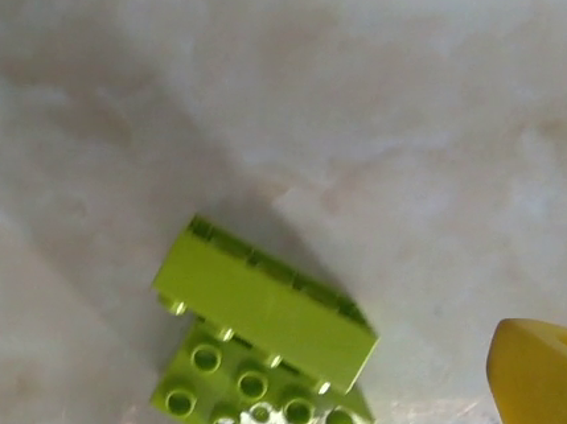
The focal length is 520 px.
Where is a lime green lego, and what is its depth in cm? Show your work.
Position in the image: (295, 321)
Endpoints: (168, 256), (365, 362)
Size in pixels = √((365 − 168)² + (362 − 256)²) = 224 px
Actual size ≈ 6.3 cm
Depth = focal length × actual size ÷ size in pixels = 520 × 6.3 ÷ 224 = 14.6 cm
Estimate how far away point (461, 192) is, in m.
0.173
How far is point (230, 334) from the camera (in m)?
0.151
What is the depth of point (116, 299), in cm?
18.0
